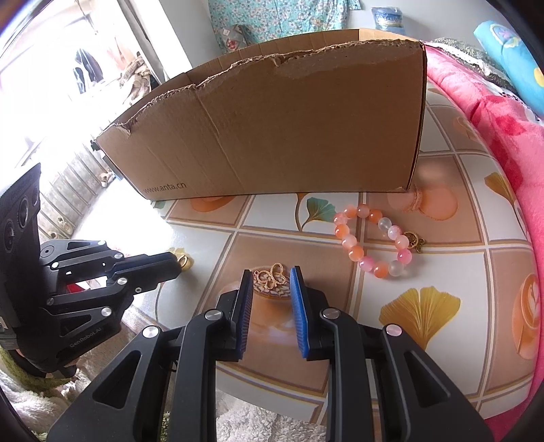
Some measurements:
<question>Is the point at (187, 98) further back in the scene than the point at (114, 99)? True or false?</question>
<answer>False</answer>
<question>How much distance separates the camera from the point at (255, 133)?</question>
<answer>13 cm</answer>
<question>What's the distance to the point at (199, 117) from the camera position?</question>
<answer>13 cm</answer>
